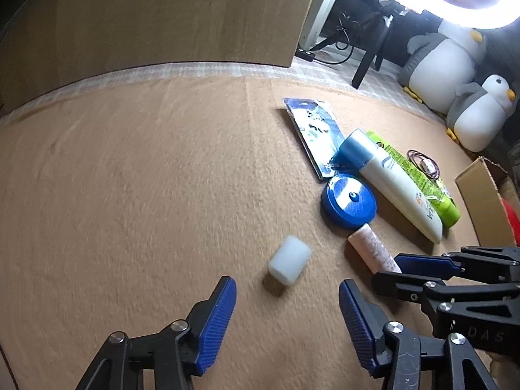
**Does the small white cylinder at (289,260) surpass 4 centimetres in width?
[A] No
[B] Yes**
A

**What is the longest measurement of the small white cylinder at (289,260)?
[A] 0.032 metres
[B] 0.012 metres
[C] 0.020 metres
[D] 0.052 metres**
A

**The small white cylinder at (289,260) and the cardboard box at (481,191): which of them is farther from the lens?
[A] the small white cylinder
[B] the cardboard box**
B

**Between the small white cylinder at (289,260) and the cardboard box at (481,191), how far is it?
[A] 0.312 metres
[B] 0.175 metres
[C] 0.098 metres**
A

